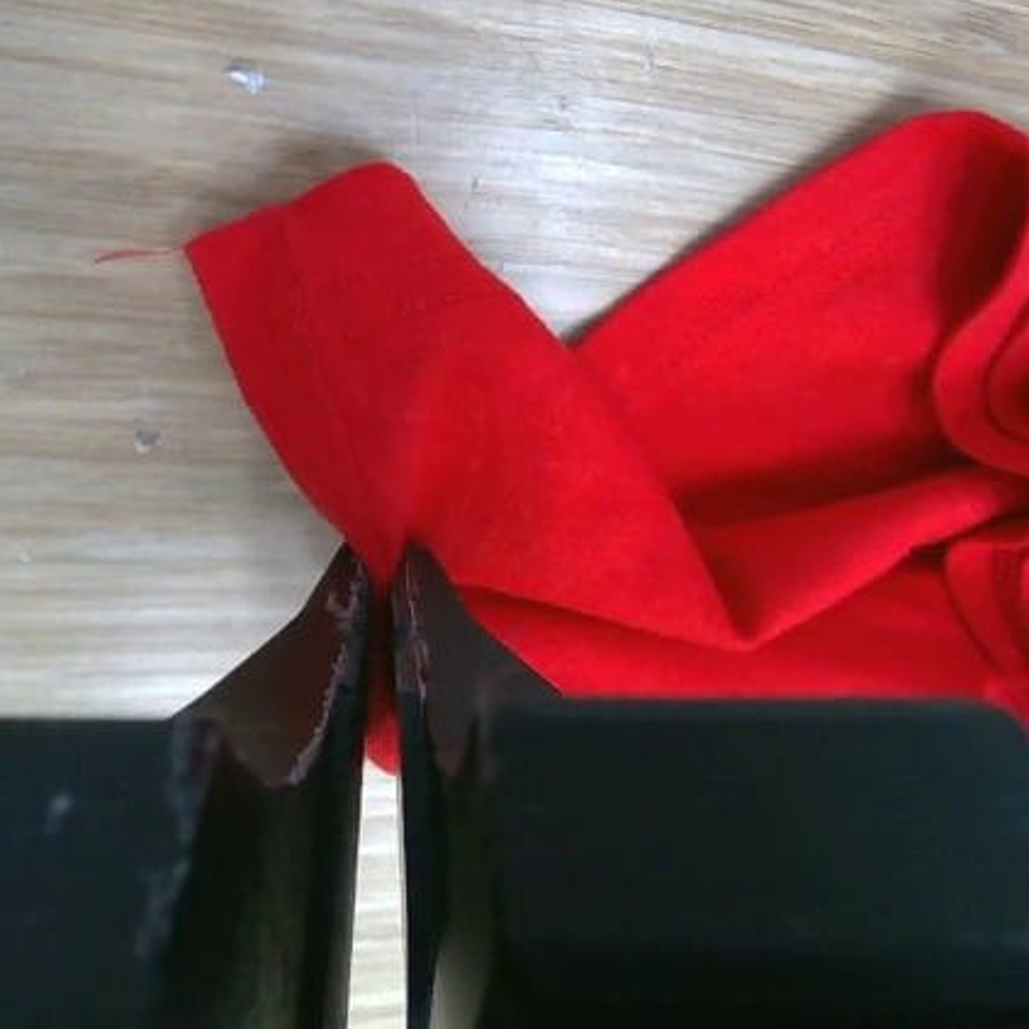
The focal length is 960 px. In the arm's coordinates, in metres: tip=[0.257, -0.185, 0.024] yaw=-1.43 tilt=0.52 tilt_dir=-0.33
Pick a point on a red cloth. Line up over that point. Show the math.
Red cloth: pixel (862, 456)
Spot straight below the gripper: (366, 525)
Gap right in the image ≈ 0.091 m
Gap up in the image ≈ 0.007 m
Image right, in the arm's axes = (cos(yaw), sin(yaw)) = (cos(-1.43), sin(-1.43)) = (0.140, -0.990)
Image up, in the arm's axes = (-sin(yaw), cos(yaw)) = (0.990, 0.140)
Move = gap right * image right + gap up * image up = 0.091 * (0.140, -0.990) + 0.007 * (0.990, 0.140) = (0.020, -0.089) m
New position = tip + move = (0.257, -0.185) + (0.020, -0.089) = (0.277, -0.274) m
Length of the move = sqrt(0.020^2 + (-0.089)^2) = 0.091 m
Lined up to begin with (within 0.02 m)? 0.091 >= 0.02, so no
